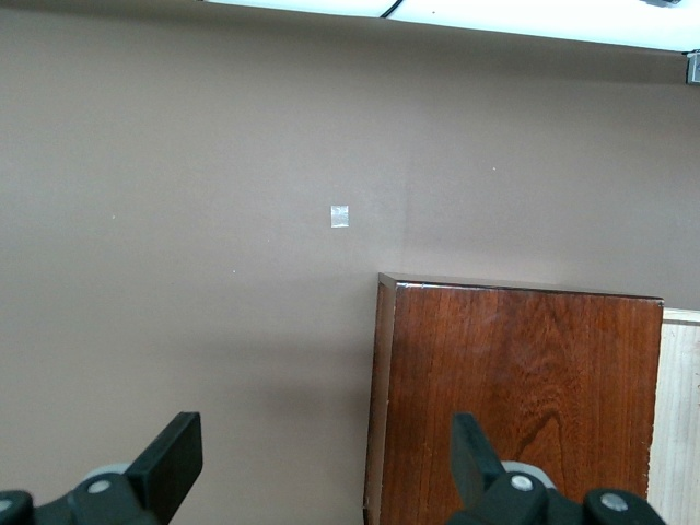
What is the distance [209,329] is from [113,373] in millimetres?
148

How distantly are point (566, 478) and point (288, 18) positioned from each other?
0.650 metres

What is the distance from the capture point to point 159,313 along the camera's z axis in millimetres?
589

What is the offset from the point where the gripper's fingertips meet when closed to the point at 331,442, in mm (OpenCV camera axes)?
(-20, 186, 434)

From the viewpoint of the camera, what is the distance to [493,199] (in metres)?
0.604

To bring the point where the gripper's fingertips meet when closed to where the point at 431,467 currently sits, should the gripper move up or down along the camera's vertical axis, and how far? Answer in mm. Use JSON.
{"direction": "down", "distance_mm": 123}

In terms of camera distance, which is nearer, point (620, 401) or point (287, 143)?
point (620, 401)

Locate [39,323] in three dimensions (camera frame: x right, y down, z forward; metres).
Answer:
(-0.436, 0.078, 0.584)

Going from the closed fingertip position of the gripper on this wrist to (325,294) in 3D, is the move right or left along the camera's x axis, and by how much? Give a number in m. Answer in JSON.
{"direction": "left", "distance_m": 0.029}

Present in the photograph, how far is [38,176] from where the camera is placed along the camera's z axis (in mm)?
582

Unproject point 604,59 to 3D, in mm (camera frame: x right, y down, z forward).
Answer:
(362, -300, 607)

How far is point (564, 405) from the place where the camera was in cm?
39.3

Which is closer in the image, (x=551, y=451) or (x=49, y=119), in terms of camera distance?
(x=551, y=451)

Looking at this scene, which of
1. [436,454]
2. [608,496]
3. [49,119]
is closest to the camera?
[608,496]

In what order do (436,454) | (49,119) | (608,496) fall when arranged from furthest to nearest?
(49,119), (436,454), (608,496)

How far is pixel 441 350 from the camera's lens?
0.388 metres

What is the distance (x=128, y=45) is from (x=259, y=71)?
0.185 m

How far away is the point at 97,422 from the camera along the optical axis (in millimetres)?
588

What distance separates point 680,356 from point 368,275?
0.391 m

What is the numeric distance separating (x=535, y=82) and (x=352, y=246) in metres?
0.353

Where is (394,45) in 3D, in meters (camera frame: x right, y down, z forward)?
(0.058, -0.314, 0.596)

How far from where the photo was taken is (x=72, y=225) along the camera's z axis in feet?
1.917

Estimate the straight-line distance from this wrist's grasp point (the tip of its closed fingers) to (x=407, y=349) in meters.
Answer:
0.231

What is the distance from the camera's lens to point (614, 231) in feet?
2.001

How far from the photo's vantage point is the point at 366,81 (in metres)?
0.595

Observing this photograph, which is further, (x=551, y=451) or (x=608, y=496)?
(x=551, y=451)

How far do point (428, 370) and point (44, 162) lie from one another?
0.585 m
